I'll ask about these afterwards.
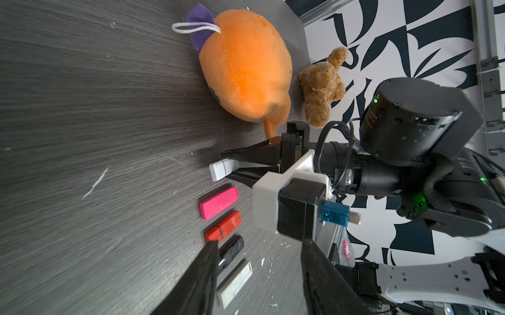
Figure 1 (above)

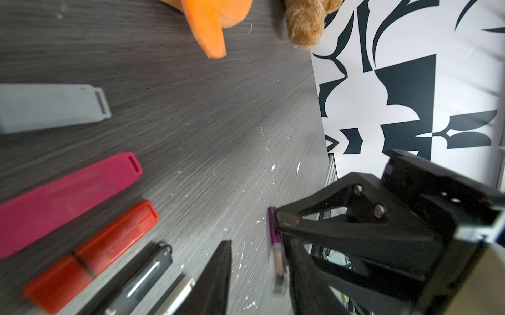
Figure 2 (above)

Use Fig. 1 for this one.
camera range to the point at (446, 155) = 0.15 metres
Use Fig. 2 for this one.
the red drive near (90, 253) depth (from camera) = 0.09 metres
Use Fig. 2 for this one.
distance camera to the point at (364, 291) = 0.10 metres
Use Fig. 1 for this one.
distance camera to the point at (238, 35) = 0.17 metres
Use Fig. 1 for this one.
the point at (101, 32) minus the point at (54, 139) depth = 0.03 metres
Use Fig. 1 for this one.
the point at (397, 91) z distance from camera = 0.14 metres
